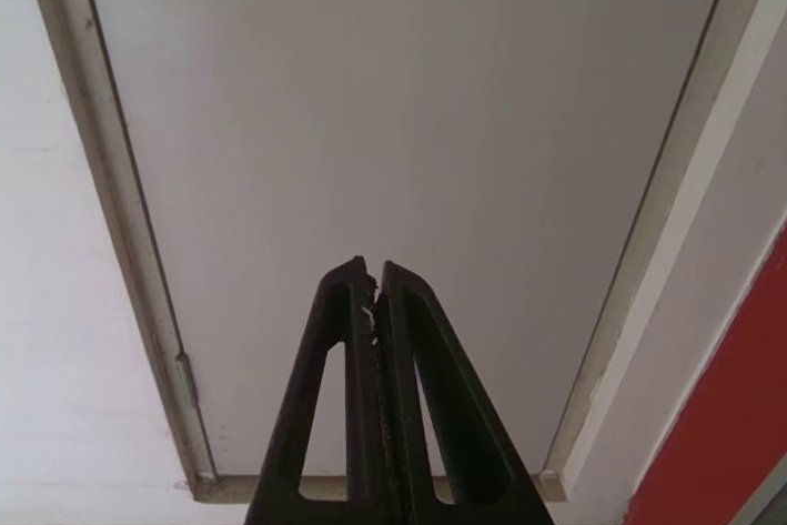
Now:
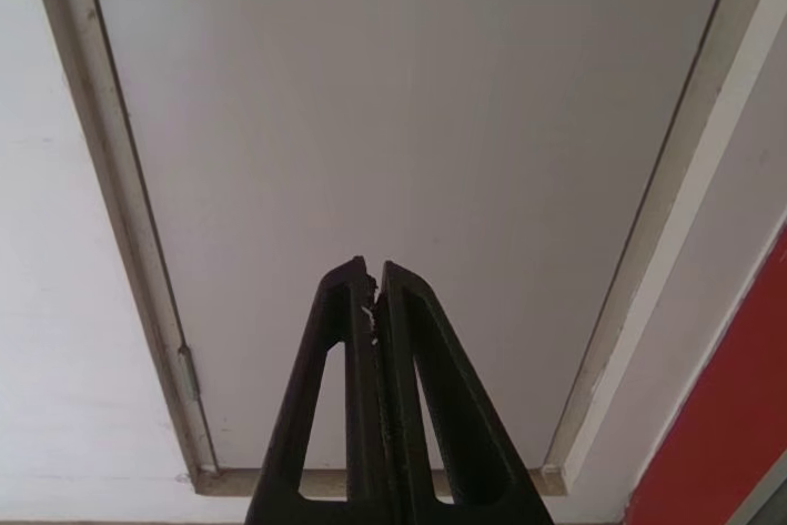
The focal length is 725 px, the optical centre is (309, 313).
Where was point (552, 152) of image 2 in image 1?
[549, 158]
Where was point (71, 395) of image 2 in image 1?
[69, 402]
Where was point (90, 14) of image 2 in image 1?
[88, 24]
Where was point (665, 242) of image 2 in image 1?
[663, 248]
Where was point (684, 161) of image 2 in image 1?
[681, 167]
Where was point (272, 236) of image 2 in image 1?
[270, 243]
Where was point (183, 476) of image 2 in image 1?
[182, 483]
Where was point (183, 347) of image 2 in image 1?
[181, 355]
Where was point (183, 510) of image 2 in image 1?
[182, 517]
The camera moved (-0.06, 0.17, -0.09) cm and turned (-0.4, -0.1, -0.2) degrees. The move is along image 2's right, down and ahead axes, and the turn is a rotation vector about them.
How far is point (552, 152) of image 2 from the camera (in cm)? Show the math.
Match in image 1: (549, 158)
Lens distortion: small
Without the rotation = (549, 158) rotated by (0.4, 0.1, 0.2) degrees = (551, 153)
Disparity in x = 551 − 552 = -1 px, too small to triangulate
Depth by eye ≈ 68.3 cm
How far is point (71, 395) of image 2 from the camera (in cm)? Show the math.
Match in image 1: (69, 402)
Lens distortion: small
Without the rotation = (69, 402) rotated by (0.4, 0.1, 0.2) degrees = (70, 396)
Disparity in x = 70 − 71 = -1 px, too small to triangulate
Depth by eye ≈ 93.8 cm
